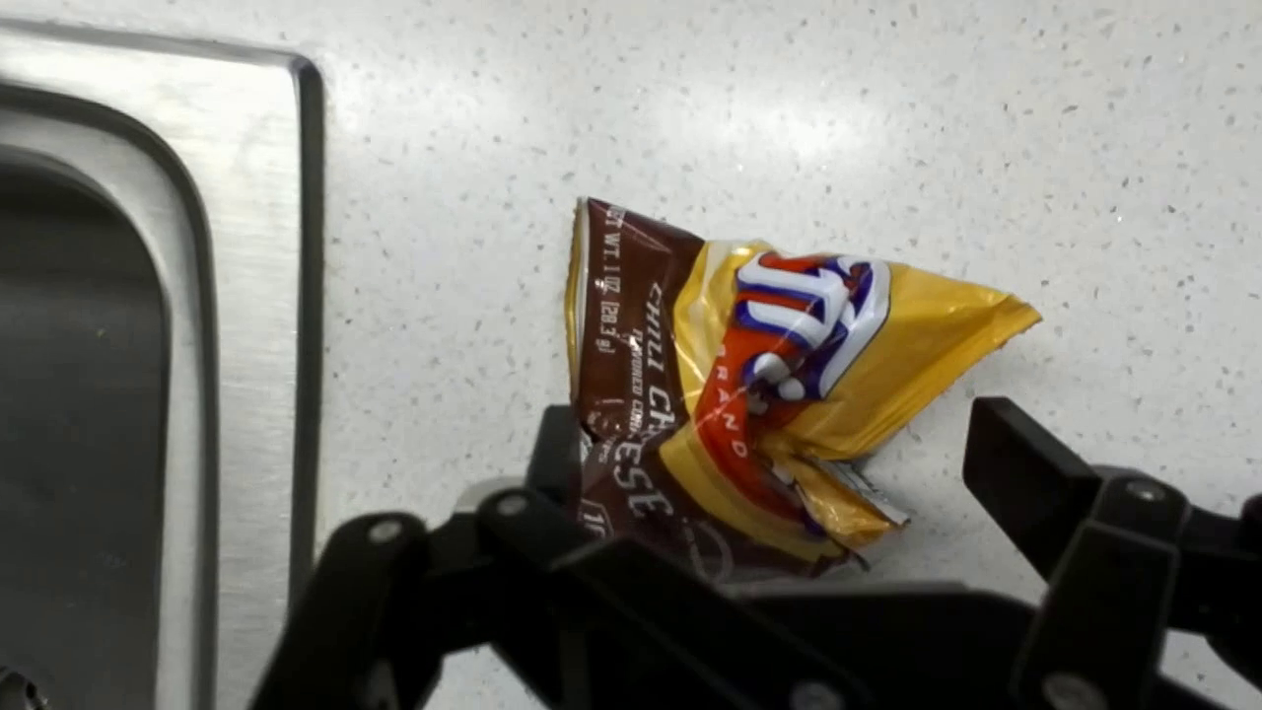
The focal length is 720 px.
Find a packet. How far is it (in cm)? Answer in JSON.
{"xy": [760, 358], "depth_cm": 16.4}
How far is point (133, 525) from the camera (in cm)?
35.9
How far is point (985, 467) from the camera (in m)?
0.151
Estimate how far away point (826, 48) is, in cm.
22.0
